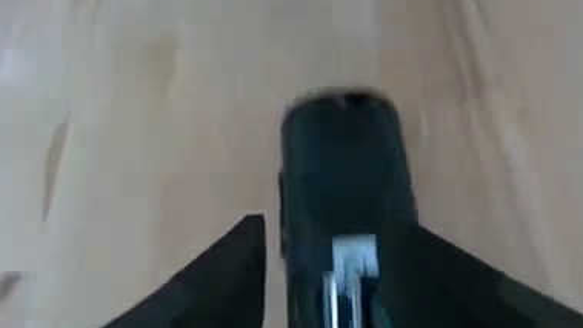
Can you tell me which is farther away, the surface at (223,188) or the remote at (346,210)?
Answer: surface at (223,188)
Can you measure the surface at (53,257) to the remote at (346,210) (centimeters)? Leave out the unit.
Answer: 10.2
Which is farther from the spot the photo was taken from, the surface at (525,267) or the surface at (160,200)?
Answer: surface at (160,200)
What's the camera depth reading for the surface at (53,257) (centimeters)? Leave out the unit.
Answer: 16.9
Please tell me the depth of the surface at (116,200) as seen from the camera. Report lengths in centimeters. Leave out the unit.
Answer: 18.0
